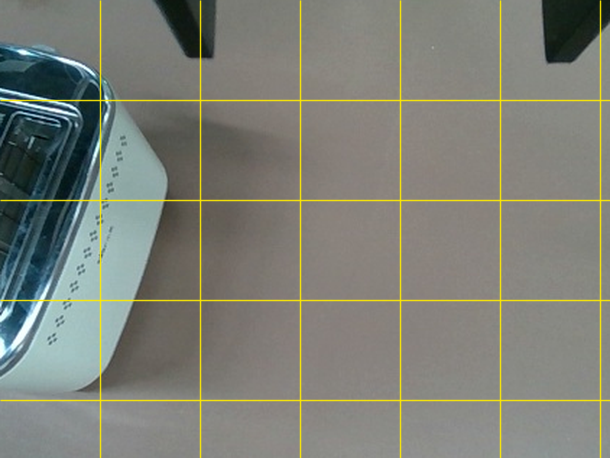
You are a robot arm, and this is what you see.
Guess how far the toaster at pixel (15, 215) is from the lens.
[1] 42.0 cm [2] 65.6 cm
1
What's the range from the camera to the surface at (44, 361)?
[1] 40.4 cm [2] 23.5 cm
1
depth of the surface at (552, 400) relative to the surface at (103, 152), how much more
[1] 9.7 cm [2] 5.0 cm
1
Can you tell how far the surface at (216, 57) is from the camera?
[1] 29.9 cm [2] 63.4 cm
2
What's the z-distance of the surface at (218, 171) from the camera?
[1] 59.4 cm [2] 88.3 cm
1
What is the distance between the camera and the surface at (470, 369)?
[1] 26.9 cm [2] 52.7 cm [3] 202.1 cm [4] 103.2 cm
2
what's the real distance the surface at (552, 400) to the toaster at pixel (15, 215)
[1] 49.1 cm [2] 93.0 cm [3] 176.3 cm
1
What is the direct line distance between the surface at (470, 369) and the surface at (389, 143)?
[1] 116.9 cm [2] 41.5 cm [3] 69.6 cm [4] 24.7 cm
4
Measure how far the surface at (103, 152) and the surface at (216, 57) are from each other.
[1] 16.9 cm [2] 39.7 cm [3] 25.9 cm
3
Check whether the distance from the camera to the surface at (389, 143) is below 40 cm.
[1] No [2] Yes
1
